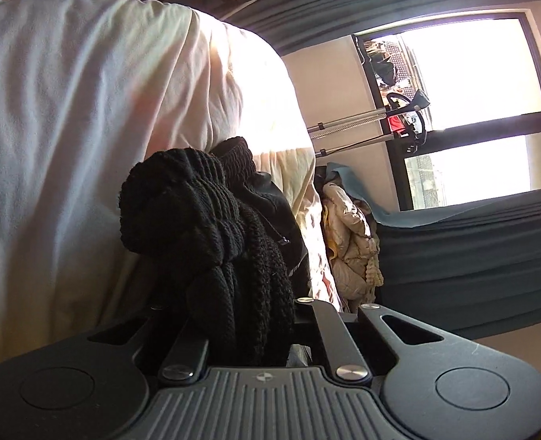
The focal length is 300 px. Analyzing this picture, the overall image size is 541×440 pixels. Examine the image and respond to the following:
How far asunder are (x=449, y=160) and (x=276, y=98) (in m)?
1.708

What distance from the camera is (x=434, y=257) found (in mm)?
1833

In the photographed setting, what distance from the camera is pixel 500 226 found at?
1.566 meters

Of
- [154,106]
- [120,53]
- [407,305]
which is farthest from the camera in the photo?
[407,305]

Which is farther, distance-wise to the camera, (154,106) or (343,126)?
(343,126)

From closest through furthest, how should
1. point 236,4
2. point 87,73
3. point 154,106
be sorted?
point 87,73 → point 154,106 → point 236,4

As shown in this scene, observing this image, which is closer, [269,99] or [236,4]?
[269,99]

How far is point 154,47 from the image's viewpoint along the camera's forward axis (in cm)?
28.4

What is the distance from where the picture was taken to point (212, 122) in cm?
38.0

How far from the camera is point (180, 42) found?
0.331 m

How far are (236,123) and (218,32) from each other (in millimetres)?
204

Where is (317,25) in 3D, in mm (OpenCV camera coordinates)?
(300, -1213, 1559)

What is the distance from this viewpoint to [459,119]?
1679 millimetres

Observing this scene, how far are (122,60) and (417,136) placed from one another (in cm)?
143.6

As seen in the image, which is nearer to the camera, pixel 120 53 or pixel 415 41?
pixel 120 53

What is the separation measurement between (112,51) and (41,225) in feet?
0.576

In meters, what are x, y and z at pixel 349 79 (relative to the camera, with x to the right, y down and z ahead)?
(0.506, -0.886, 1.695)

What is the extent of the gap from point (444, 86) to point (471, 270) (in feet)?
4.275

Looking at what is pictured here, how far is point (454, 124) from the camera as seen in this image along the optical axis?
1.706m

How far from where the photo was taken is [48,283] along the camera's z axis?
0.571ft

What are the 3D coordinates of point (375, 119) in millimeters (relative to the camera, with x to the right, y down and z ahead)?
(548, -521, 1421)

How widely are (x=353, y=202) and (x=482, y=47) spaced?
1516 millimetres

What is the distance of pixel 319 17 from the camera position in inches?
60.00
